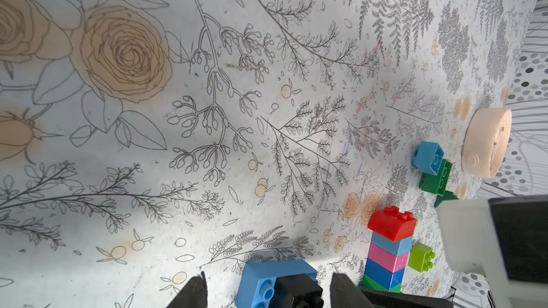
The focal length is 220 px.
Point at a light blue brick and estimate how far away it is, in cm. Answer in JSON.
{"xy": [260, 275], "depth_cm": 15.8}
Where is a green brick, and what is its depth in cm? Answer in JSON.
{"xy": [431, 183], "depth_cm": 31.6}
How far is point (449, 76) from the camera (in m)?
0.319
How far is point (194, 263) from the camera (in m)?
0.144
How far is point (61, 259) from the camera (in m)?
0.104
